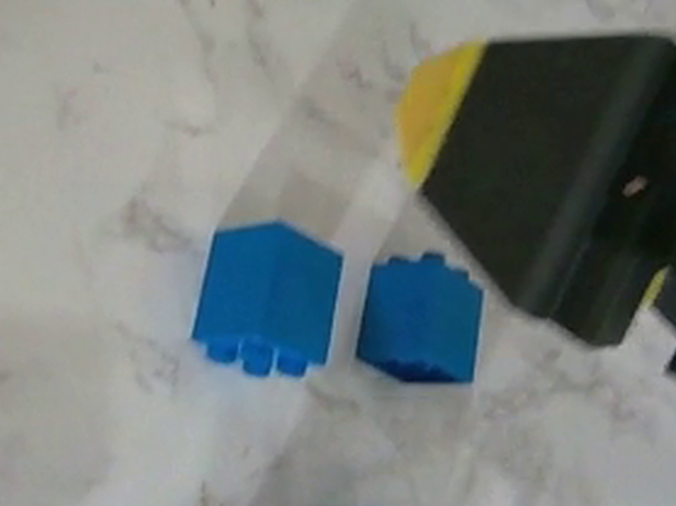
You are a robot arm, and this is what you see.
What's the distance from my viewpoint to point 59,232? I need it in centimetres. Use a full sentence.
Answer: The camera is separated from point 59,232 by 27.7 centimeters.
Compute the depth of point 584,439 in camera coordinates. I need it in centimetres. Use a full sentence.
Answer: The z-distance from the camera to point 584,439 is 49.0 centimeters.
Point 409,242 from point 76,183, distance? I need it in centimetres. Use a full sentence.
Answer: A string stretched from point 409,242 to point 76,183 would measure 16.3 centimeters.
In this picture, how far from the camera is point 409,242? I need it in centimetres. Use a full sentence.
Answer: In this image, the depth of point 409,242 is roughly 40.3 centimeters.
What's the distance to point 280,69 from the camera position? I need it in centimetres. Use a full sentence.
Answer: Point 280,69 sits 35.6 centimeters from the camera.
Is point 380,285 in front of point 76,183, as seen from the camera?
Answer: no
